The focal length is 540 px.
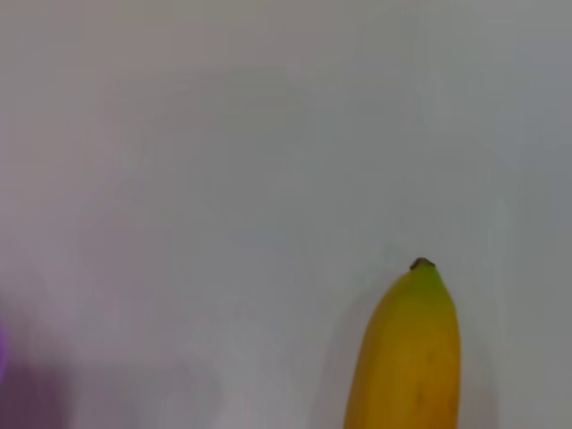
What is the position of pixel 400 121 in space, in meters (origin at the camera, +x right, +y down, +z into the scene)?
(0.055, -0.048, 0.276)

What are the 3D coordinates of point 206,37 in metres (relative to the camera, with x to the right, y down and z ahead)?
(-0.048, -0.099, 0.304)

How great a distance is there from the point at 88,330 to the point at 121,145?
0.306ft

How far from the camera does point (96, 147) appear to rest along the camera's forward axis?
26.8 cm

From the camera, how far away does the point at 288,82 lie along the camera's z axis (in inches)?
11.36

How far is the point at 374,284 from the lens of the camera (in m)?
0.233

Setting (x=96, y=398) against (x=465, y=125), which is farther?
(x=465, y=125)

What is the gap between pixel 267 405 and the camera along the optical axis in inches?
8.22

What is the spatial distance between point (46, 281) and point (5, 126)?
0.091m

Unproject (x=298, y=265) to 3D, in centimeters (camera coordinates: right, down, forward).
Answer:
(0.3, 2.2, 23.7)

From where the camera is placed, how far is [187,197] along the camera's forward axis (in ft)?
0.832

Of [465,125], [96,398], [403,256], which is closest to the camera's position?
[96,398]

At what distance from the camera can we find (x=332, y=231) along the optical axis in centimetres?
24.5

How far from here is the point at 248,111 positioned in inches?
10.98

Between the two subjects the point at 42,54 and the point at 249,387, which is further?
the point at 42,54

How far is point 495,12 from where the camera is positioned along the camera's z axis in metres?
0.315

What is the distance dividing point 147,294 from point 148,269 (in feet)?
0.038

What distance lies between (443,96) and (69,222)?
195 mm

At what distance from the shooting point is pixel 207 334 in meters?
0.222

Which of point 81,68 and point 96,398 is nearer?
point 96,398

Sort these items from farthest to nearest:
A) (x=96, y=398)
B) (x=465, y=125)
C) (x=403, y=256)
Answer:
(x=465, y=125) > (x=403, y=256) > (x=96, y=398)

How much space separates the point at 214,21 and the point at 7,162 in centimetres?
13.5
